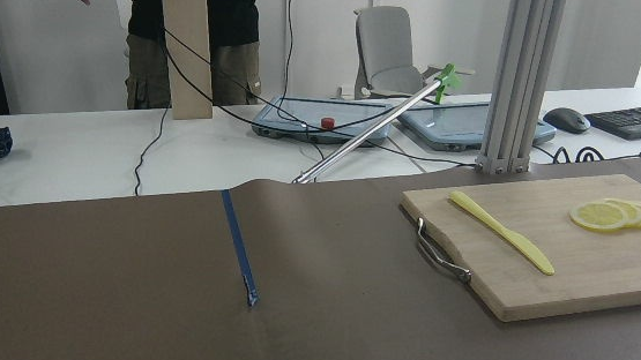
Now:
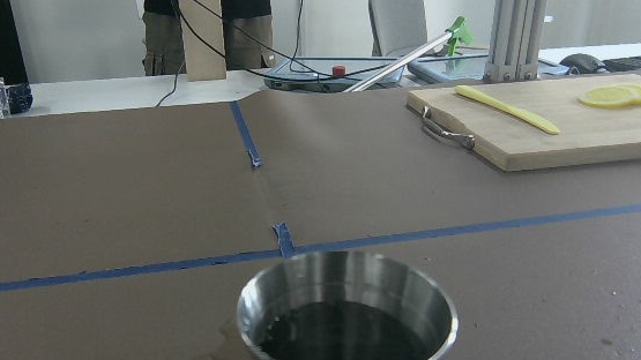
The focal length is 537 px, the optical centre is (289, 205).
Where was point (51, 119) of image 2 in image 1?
[35, 211]
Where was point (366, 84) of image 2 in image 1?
[356, 143]
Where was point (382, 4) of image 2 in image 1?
[370, 27]
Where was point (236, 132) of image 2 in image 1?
[229, 241]
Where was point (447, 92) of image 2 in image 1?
[441, 197]
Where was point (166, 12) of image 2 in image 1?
[152, 38]
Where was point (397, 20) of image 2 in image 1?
[384, 42]
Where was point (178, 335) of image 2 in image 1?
out of view
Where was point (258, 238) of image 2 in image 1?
out of view
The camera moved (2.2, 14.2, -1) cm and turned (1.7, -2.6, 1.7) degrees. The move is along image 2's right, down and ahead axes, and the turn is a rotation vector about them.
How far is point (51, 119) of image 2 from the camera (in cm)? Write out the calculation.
Same point in image 1: (35, 211)
Lens distortion: small
Corrected for the turn = (35, 211) rotated by (-1.7, 2.6, -1.7) degrees = (64, 234)
Parallax in y = 234 − 119 = 115 px
Pixels from centre = 234 − 205 = 29 px
Depth = (focal length × move down − pixels from centre × move ahead) ÷ parallax = (537 × 14.2 − 29 × (-1)) ÷ 115 = (7625.4 − (-29)) ÷ 115 = 7654.4 ÷ 115 = 66.6 cm
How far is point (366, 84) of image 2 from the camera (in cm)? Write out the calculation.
Same point in image 1: (356, 143)
Lens distortion: small
Corrected for the turn = (356, 143) rotated by (-1.7, 2.6, -1.7) degrees = (379, 156)
Parallax in y = 156 − 84 = 72 px
Pixels from centre = 156 − 205 = -49 px
Depth = (focal length × move down − pixels from centre × move ahead) ÷ parallax = (537 × 14.2 − (-49) × (-1)) ÷ 72 = (7625.4 − 49) ÷ 72 = 7576.4 ÷ 72 = 105.2 cm
